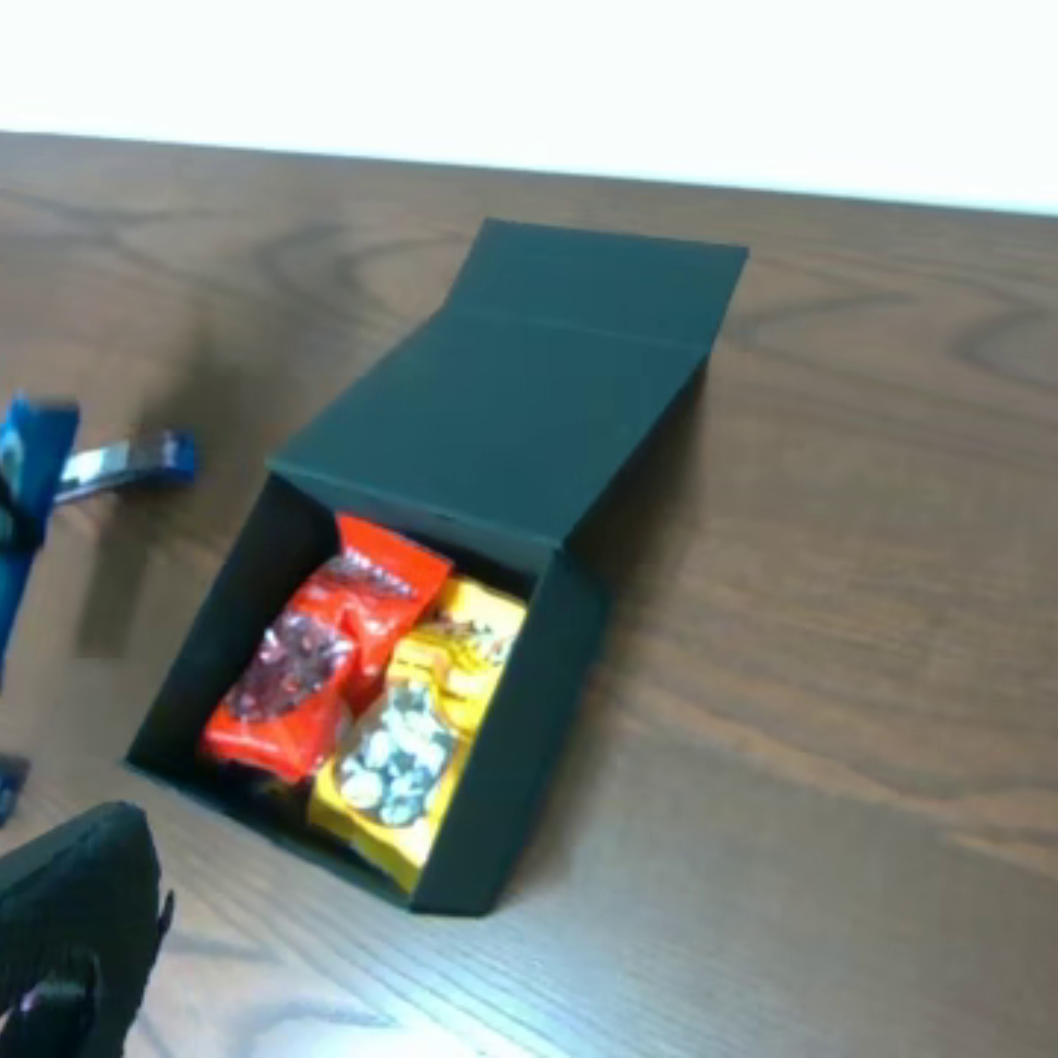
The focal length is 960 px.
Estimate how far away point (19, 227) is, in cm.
88.2
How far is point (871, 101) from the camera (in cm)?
54.2
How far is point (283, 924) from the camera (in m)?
0.525
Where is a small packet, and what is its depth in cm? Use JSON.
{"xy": [307, 686], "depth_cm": 50.2}
